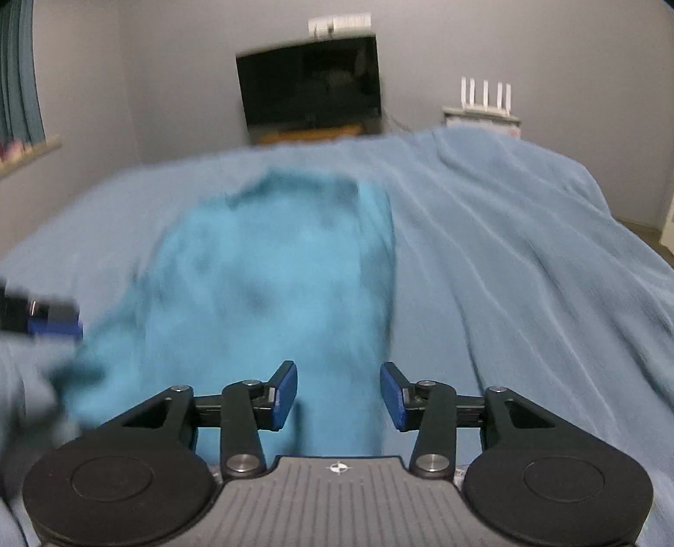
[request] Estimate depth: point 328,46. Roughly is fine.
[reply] Around 1.4 m.
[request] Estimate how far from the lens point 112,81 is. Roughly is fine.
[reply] Around 1.7 m.
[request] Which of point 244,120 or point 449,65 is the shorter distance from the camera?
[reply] Point 449,65.
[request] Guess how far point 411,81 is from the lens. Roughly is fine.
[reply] Around 1.6 m.
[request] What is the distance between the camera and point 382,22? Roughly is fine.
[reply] Around 1.4 m.
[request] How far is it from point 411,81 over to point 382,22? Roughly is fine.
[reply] Around 0.4 m.
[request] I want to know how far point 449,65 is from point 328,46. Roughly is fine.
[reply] Around 0.6 m.
